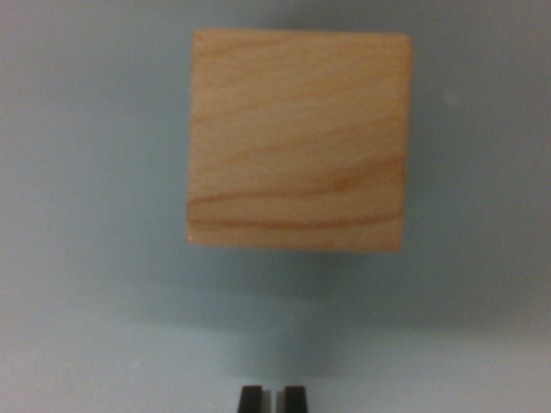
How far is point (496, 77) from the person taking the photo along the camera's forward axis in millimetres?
158

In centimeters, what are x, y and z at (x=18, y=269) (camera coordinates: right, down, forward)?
(-7.1, 1.7, 16.1)

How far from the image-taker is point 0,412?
163 millimetres

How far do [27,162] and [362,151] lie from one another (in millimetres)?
95

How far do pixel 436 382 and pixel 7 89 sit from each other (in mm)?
142

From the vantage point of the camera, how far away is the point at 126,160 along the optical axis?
0.159 m

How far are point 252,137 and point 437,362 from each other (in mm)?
88

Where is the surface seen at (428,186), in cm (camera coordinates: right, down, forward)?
(4.2, -0.6, 15.9)

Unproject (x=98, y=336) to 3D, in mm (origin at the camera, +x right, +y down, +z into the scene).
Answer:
(-49, 36, 162)

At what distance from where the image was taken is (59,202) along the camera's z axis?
0.160 m

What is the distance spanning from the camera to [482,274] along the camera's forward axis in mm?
160

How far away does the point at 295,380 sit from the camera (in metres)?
0.162

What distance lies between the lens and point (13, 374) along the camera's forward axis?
0.163 metres

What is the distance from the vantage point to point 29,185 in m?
0.160

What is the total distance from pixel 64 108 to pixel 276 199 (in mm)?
75

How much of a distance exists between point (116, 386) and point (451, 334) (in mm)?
94

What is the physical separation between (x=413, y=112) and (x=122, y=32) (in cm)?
8.1

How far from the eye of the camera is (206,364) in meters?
0.162
